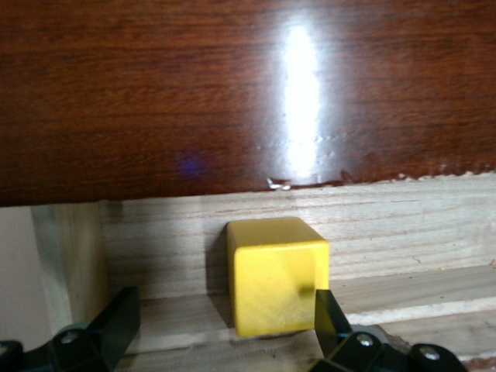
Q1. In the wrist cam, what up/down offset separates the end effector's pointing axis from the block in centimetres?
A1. Up by 2.6 cm.

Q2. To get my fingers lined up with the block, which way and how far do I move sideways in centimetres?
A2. Right by 2.5 cm.

